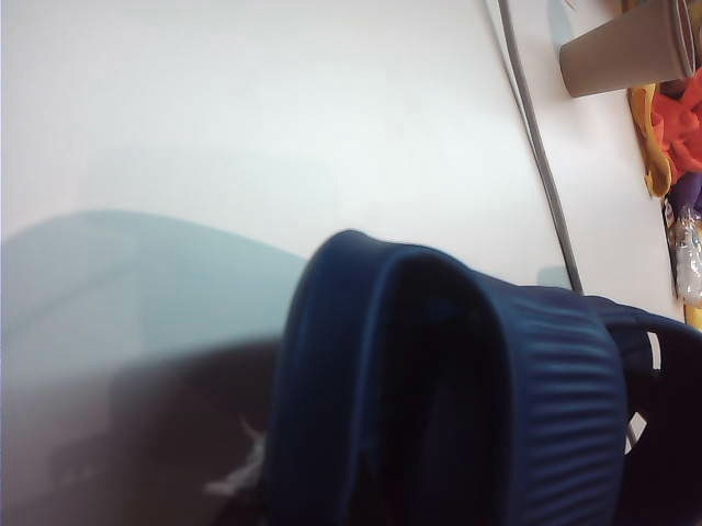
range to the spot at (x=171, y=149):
6.5in
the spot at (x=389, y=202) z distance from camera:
10.2in
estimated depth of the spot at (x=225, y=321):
6.9in
